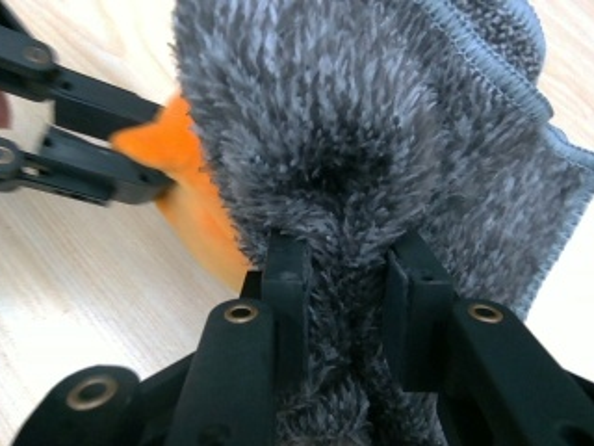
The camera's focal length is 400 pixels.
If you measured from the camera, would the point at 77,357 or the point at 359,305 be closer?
point at 359,305
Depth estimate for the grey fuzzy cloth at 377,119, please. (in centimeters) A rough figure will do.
8
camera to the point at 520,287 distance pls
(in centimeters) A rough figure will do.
11
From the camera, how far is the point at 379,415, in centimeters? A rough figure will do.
9
